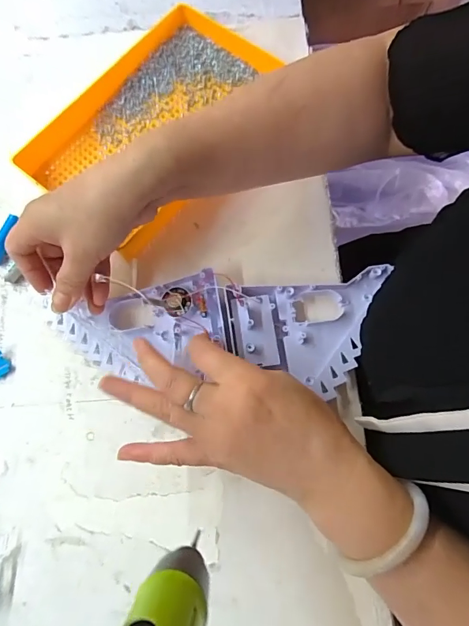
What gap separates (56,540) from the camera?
0.322 metres

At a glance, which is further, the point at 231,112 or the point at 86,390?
the point at 86,390

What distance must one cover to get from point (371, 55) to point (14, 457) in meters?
0.411

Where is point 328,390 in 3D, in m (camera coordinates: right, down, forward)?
(0.075, 0.061, 0.330)

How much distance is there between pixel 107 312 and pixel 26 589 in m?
0.217

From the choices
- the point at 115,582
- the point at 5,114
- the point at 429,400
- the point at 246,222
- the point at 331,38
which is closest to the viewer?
the point at 429,400

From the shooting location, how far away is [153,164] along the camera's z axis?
10.14 inches

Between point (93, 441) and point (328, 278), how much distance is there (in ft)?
0.807

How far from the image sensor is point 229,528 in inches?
12.66

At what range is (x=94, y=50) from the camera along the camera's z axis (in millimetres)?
440

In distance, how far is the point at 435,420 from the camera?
0.240m

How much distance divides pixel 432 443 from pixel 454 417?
0.089 ft

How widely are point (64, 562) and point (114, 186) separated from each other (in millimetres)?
284

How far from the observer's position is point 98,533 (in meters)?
0.323

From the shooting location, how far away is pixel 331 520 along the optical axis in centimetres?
26.2

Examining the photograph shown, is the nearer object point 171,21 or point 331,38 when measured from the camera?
point 171,21

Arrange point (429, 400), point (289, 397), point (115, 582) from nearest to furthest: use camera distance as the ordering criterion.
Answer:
point (429, 400)
point (289, 397)
point (115, 582)

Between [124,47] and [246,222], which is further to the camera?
[124,47]

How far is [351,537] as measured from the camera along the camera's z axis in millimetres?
259

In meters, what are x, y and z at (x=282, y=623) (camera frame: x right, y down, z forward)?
(0.034, 0.221, 0.304)

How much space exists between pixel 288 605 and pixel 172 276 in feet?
0.902

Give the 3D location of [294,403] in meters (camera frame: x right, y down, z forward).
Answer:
(0.038, 0.058, 0.265)

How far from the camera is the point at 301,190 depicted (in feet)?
1.255
